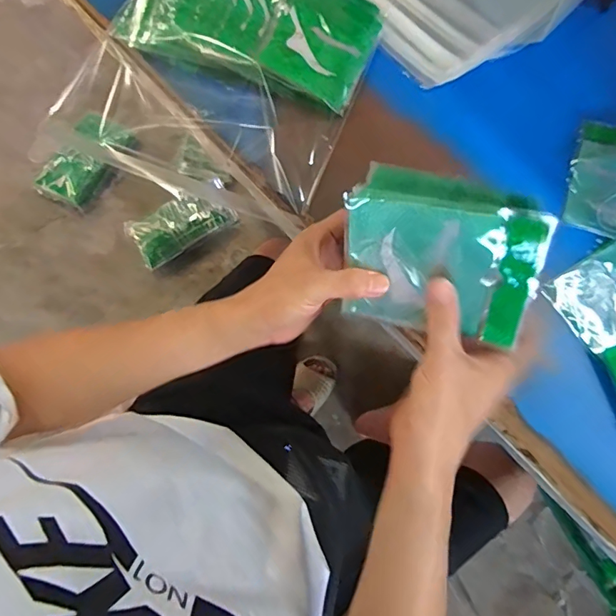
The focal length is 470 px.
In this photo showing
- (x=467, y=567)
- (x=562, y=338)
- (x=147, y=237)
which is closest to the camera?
(x=562, y=338)

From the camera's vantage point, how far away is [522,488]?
2.202ft

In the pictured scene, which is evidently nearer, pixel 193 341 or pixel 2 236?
pixel 193 341

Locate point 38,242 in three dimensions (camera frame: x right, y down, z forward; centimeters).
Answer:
(-75.1, -19.0, 135.3)

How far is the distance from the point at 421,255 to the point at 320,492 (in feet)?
1.133

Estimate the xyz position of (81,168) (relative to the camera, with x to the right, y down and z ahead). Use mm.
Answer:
(-627, -392, 1319)

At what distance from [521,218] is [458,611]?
1.007 metres

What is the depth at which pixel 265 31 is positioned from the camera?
0.511 m

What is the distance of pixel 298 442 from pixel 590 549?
567mm

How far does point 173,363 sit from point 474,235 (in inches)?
10.73

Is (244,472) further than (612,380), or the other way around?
(244,472)

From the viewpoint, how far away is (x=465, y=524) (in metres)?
0.601

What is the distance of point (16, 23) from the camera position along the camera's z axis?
63.60 inches

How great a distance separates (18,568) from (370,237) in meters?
0.279

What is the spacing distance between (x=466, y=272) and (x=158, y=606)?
29.4cm

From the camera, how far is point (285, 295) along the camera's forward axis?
37.0 cm

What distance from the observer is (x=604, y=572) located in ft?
2.546

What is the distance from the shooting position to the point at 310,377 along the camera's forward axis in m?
1.111

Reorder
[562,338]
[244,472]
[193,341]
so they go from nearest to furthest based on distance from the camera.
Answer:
[193,341] < [562,338] < [244,472]

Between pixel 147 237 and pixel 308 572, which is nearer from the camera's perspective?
pixel 308 572

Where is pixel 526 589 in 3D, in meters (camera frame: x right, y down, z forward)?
(0.486, 0.619, 1.054)

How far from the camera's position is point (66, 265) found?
1.327 m

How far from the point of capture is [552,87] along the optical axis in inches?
21.96
